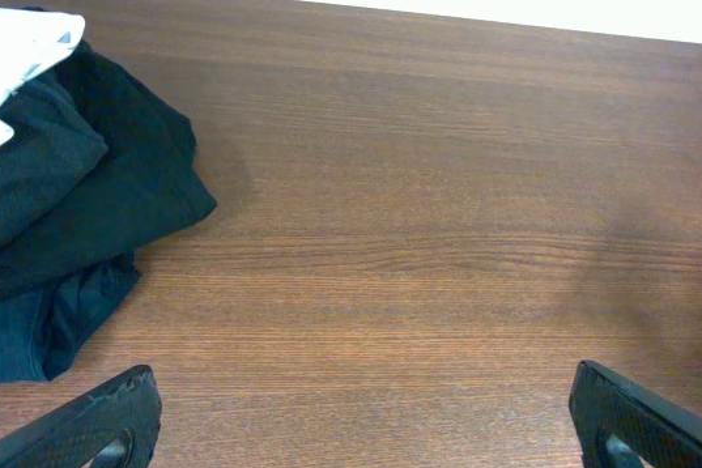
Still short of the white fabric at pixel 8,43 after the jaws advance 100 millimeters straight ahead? Yes
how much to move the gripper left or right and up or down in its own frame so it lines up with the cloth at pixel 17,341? Left: 216 millimeters, then down: 100 millimeters
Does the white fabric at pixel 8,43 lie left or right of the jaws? Left
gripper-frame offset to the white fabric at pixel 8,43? Left: 247 millimeters, then up: 64 millimeters, then forward: 245 millimeters
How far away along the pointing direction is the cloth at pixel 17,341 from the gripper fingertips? 132 millimeters
